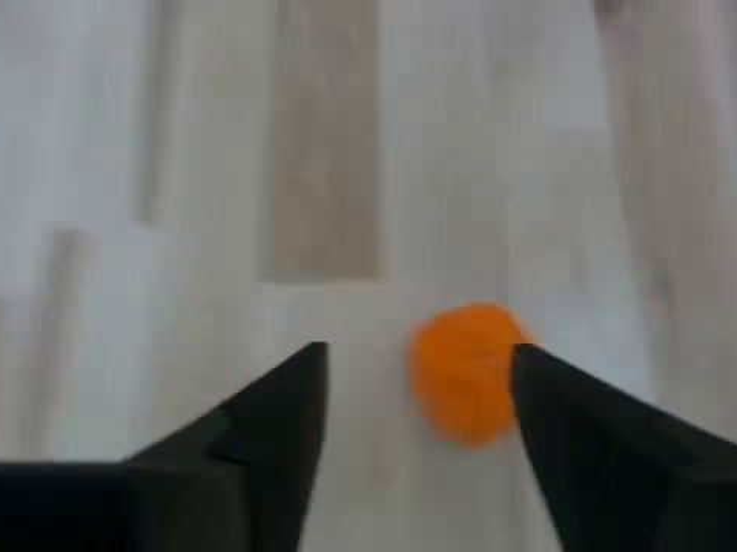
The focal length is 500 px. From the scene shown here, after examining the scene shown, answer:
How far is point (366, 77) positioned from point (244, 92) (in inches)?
2.04

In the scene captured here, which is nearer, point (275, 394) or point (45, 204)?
point (275, 394)

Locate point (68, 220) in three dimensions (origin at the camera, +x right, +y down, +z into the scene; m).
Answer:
(-0.123, -0.023, 0.206)

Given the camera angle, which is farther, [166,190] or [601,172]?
[166,190]

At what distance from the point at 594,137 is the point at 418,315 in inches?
3.72

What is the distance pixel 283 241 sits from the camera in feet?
0.62

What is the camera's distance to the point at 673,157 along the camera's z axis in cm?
17.9

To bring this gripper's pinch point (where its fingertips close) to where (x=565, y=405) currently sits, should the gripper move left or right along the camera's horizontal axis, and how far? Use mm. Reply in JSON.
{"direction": "right", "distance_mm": 20}

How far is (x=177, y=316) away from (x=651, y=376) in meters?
0.17

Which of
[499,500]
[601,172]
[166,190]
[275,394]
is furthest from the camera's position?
[166,190]

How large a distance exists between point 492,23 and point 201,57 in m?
0.12

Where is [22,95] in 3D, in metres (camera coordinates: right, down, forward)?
(-0.157, -0.082, 0.228)

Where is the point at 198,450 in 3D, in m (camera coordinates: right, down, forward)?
(-0.021, 0.021, 0.061)

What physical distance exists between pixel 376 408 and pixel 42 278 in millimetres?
144

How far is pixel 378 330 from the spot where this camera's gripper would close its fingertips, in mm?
68

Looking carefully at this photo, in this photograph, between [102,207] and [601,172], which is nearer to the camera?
[601,172]

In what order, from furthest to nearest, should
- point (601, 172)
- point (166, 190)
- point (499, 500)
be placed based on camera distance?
1. point (166, 190)
2. point (601, 172)
3. point (499, 500)

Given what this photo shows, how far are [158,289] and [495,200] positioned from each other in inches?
5.16

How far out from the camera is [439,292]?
0.18 metres

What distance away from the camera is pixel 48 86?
0.23m

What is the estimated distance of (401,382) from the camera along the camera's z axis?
17.0cm

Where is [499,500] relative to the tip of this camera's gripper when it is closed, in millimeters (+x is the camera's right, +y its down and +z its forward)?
(29, 51, 47)

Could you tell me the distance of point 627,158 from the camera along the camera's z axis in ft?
0.60

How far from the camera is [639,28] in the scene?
0.643 feet

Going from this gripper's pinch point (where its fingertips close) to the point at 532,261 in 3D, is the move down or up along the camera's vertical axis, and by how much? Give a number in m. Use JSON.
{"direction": "up", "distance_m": 0.024}

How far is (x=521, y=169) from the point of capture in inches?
7.32

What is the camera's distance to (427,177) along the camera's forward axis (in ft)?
0.62
